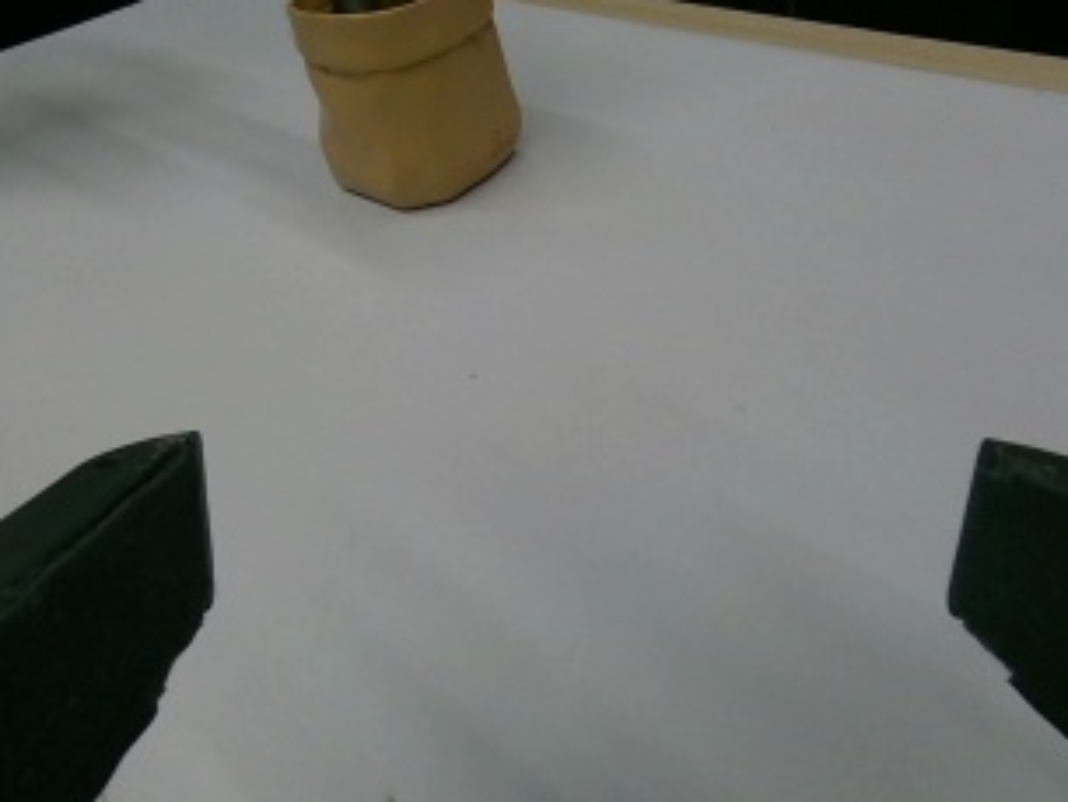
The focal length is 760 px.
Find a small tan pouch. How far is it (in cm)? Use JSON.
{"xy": [411, 85], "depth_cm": 27.9}
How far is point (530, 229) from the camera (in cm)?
29.1
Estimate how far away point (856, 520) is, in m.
0.180
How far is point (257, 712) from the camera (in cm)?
16.7
